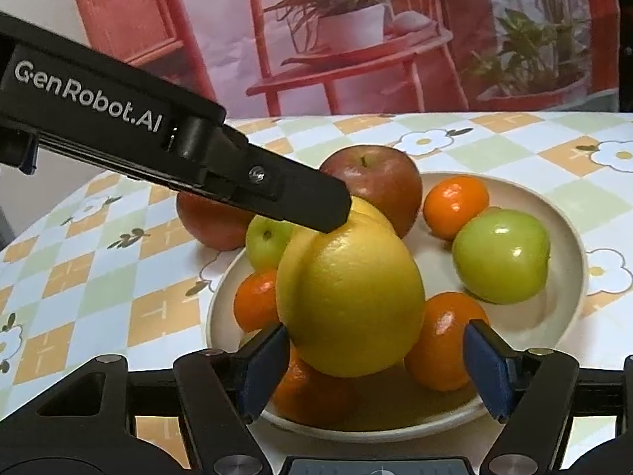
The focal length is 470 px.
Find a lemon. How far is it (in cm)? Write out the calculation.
Position in the image: (351, 297)
Endpoints: (330, 232), (374, 372)
Size in pixels = sqrt((374 - 330)^2 + (372 - 232)^2) = 147 px
Real size: about 4.4 cm
Depth = focal length * real size / size in pixels = 470 * 4.4 / 147 = 14.1 cm
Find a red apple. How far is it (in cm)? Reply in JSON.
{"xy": [215, 224], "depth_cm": 30.2}
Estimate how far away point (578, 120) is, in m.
0.40
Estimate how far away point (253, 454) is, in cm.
5.9
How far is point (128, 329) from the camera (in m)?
0.28
